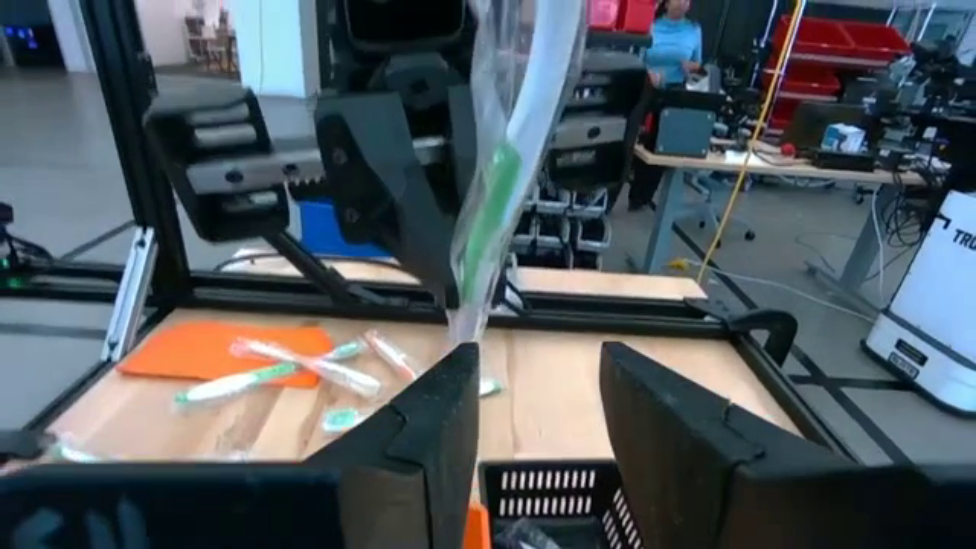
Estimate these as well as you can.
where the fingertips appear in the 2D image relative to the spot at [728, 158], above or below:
Below
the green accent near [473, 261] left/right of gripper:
Left
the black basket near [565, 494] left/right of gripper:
Right
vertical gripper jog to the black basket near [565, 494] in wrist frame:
24 cm down
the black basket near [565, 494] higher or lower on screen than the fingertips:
Lower
